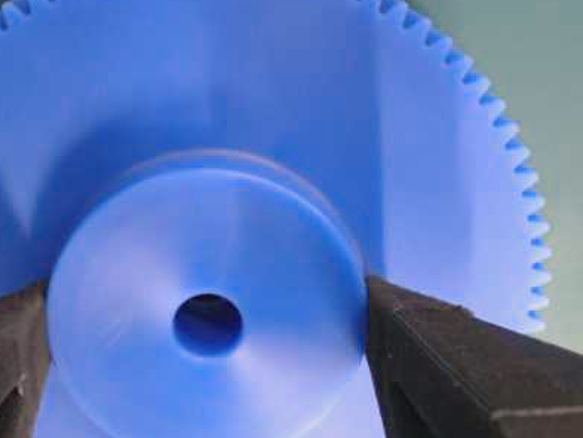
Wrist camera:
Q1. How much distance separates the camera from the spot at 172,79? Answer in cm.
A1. About 16.0 cm

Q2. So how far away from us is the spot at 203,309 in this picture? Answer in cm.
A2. About 16.8 cm

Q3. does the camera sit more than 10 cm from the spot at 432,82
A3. Yes

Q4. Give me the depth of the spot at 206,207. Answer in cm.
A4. About 14.9 cm

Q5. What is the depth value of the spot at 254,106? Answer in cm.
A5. About 16.2 cm

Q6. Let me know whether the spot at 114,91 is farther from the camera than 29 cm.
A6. No

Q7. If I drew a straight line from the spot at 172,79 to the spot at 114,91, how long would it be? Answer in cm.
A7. About 1.0 cm

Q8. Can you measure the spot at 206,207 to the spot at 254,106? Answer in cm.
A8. About 2.3 cm

